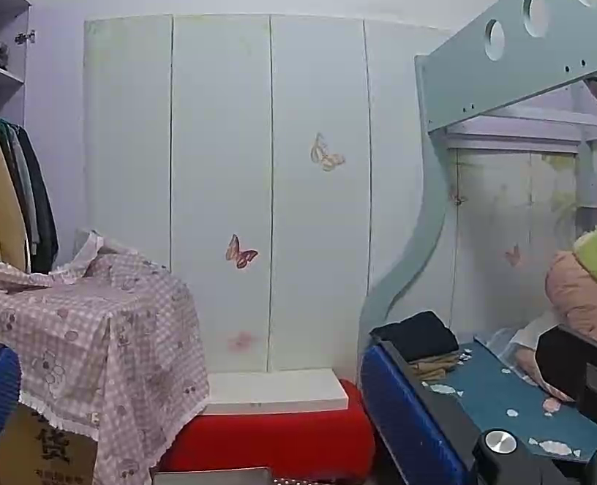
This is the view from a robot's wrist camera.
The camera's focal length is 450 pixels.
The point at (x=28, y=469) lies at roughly 1.02 metres from the camera.
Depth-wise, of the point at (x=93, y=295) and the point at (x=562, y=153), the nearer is the point at (x=93, y=295).
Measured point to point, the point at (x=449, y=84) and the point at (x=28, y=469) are 1.87 metres apart.
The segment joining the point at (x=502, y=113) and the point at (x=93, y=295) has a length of 1.46 metres.
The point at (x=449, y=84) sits 1.52 metres from the camera.
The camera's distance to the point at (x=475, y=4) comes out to 1.85 metres.
